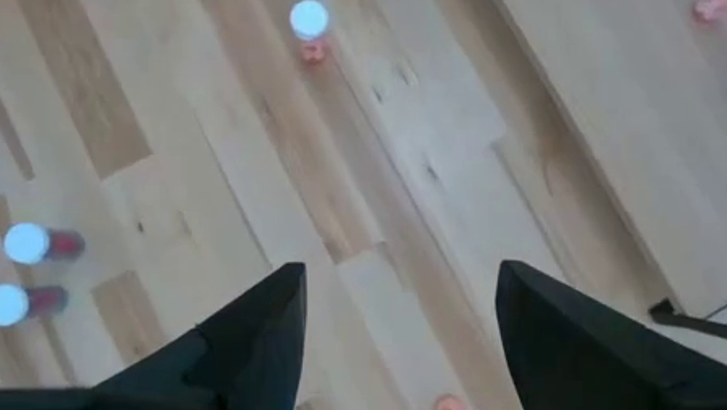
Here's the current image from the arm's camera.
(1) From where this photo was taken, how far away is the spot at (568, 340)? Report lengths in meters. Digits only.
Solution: 0.077
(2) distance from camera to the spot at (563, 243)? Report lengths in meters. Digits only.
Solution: 0.423
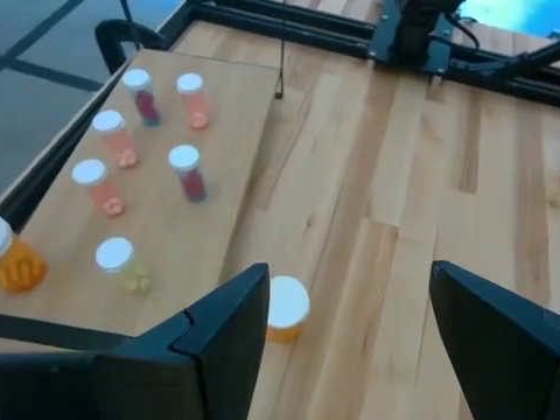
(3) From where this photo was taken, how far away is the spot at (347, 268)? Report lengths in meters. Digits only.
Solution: 0.407
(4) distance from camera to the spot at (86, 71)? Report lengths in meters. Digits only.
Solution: 1.857
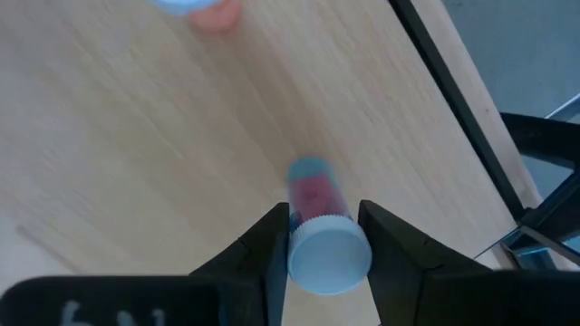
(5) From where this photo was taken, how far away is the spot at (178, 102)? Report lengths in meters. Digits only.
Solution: 0.129
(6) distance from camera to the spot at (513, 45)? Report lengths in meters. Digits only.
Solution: 1.038
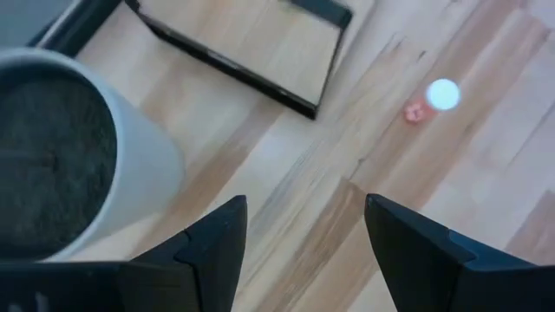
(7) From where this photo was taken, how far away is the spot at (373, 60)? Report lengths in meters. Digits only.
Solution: 0.302
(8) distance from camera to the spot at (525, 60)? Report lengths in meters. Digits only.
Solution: 0.295
